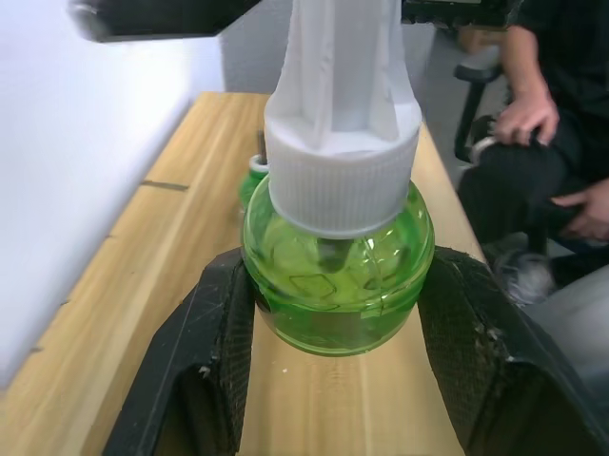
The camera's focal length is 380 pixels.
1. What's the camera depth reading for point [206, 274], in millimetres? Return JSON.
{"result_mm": 77}
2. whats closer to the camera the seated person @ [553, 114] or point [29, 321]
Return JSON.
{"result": "point [29, 321]"}
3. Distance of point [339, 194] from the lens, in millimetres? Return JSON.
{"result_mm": 60}
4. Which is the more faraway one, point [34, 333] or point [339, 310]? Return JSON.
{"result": "point [34, 333]"}
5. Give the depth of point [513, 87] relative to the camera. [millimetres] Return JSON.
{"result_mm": 860}
